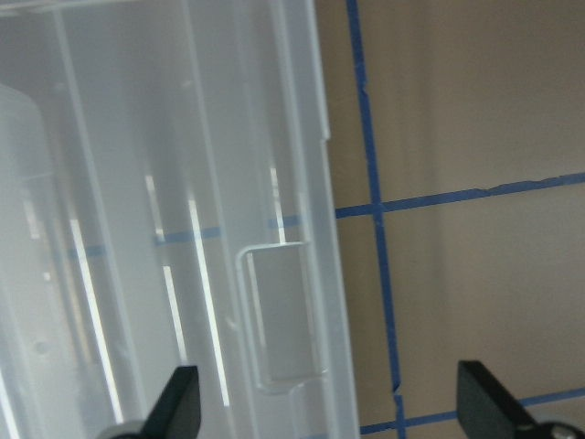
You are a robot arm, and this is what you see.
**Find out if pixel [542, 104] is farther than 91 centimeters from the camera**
No

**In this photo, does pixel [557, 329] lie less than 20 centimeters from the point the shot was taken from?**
No

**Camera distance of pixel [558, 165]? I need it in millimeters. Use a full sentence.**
From where the picture was taken, pixel [558, 165] is about 420 millimeters away.

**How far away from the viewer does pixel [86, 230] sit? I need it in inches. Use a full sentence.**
The z-distance from the camera to pixel [86, 230] is 15.9 inches.

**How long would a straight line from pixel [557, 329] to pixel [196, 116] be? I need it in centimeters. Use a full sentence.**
The actual distance between pixel [557, 329] and pixel [196, 116] is close to 42.9 centimeters.

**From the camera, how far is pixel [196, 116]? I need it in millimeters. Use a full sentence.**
The distance between the lens and pixel [196, 116] is 392 millimeters.

